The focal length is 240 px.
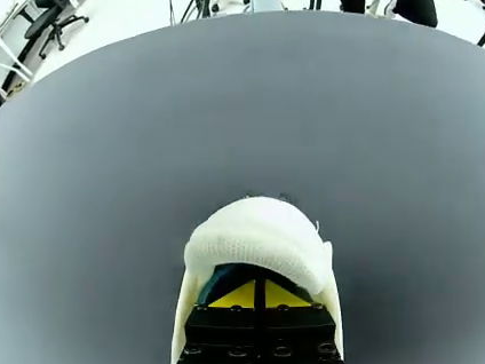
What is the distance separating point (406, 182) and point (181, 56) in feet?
0.908

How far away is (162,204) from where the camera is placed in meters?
0.200

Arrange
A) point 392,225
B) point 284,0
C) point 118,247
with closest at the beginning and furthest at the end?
point 392,225
point 118,247
point 284,0

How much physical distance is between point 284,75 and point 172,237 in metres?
0.188

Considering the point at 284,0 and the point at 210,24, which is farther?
the point at 284,0

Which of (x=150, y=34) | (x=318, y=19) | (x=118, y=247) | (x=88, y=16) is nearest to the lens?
(x=118, y=247)

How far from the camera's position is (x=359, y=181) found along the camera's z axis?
0.608ft

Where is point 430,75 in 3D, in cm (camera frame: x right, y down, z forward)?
(23.3, -13.9, 21.3)

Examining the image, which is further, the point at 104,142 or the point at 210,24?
the point at 210,24

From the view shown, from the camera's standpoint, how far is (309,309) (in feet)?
0.262

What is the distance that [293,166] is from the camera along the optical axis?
0.197 metres

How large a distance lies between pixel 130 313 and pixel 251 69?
263mm

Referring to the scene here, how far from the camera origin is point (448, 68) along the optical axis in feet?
0.706

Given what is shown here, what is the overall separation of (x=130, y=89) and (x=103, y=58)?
11.2 centimetres

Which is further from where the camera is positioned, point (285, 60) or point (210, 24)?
point (210, 24)

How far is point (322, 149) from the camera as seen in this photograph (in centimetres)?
19.8

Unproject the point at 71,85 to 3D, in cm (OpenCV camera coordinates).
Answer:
(-26.4, -14.8, 27.9)

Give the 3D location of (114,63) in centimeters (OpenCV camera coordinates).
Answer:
(-18.0, -16.5, 27.4)

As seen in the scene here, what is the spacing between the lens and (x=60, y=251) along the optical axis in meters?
0.200

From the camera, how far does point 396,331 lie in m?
0.140

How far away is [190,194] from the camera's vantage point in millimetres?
200

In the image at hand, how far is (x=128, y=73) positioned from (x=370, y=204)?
12.04 inches

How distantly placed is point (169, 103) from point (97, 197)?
0.120 m
